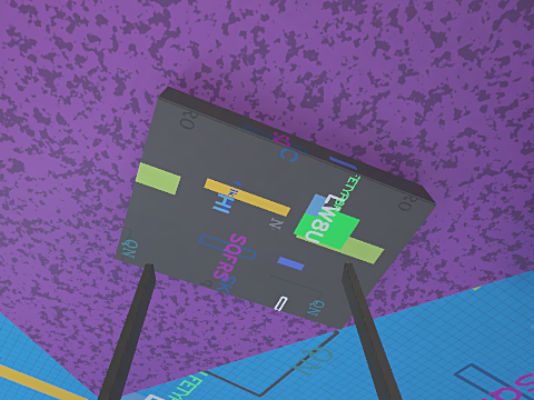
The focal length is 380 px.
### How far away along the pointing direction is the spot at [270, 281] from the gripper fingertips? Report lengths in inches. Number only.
2.9

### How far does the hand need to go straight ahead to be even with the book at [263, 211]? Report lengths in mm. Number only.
76

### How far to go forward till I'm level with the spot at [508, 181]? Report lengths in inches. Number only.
3.7

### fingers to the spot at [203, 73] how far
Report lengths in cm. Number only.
12.4

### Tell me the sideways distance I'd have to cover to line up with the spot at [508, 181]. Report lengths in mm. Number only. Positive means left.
-173

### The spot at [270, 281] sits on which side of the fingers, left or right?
right

